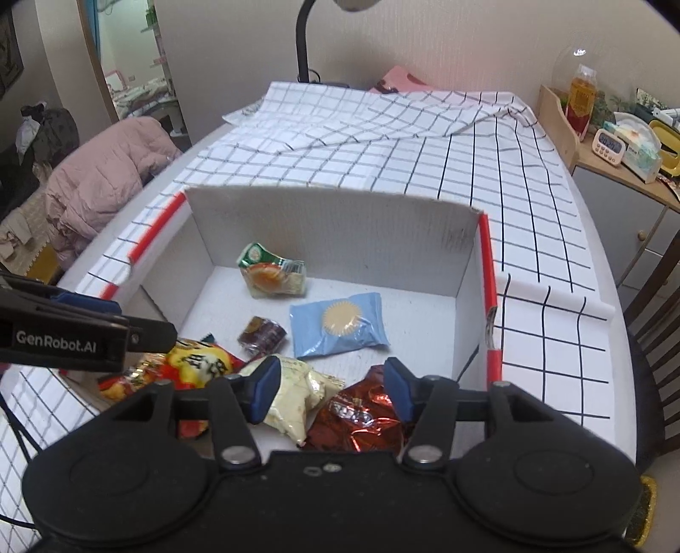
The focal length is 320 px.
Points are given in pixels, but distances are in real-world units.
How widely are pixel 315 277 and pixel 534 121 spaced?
57.4 cm

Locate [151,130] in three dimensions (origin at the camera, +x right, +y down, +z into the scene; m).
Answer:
(-0.627, -0.548, 0.855)

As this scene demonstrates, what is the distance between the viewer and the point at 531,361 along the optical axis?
250 millimetres

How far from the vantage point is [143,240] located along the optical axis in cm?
23.7

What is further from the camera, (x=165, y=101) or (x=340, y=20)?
(x=165, y=101)

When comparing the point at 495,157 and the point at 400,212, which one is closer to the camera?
the point at 400,212

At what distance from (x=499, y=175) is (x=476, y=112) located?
0.195 m

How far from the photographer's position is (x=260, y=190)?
0.869 feet

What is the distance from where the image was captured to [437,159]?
0.481 metres

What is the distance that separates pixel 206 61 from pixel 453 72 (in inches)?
32.33

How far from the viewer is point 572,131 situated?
44.1 centimetres

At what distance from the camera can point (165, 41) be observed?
78.2cm

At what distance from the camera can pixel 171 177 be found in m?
0.520

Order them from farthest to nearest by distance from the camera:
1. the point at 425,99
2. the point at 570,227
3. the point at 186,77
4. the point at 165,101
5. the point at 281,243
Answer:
the point at 165,101 → the point at 186,77 → the point at 425,99 → the point at 570,227 → the point at 281,243

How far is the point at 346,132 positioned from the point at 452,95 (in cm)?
30.3

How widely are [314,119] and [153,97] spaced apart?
3252mm

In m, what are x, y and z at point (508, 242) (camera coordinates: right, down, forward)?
(0.218, -0.059, 0.349)

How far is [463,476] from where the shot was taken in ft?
0.156

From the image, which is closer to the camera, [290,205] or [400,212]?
[400,212]

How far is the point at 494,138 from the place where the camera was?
506mm

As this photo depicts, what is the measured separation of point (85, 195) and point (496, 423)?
3.651 ft

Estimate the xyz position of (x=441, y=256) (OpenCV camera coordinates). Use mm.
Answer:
(95, -30, 269)

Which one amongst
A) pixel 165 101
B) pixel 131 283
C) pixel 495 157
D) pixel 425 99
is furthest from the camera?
pixel 165 101
